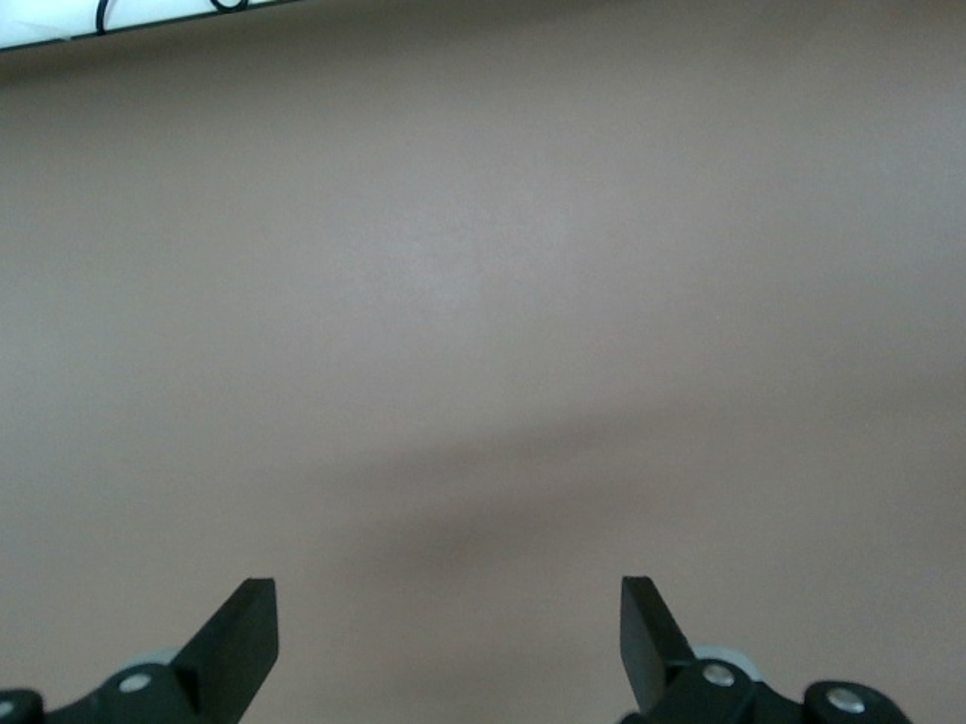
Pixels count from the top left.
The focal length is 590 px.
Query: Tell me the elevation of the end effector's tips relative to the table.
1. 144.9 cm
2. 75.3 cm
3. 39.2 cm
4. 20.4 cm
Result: 3
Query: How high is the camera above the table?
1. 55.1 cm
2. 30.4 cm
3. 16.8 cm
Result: 1
